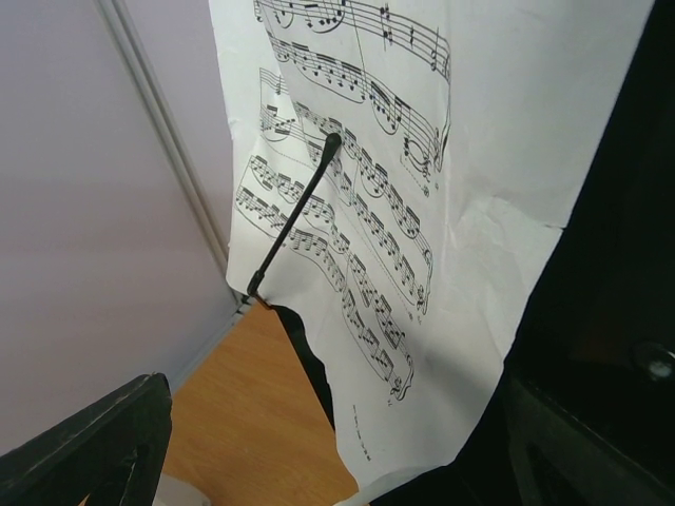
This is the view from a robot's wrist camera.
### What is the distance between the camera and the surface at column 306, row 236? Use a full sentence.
The camera is separated from the surface at column 306, row 236 by 0.21 m.

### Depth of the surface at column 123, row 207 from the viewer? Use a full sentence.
The camera depth at the surface at column 123, row 207 is 0.70 m.

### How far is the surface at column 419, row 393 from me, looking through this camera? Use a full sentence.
The depth of the surface at column 419, row 393 is 0.13 m.

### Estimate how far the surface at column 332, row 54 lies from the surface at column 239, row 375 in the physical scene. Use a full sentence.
The surface at column 239, row 375 and the surface at column 332, row 54 sit about 0.74 m from each other.

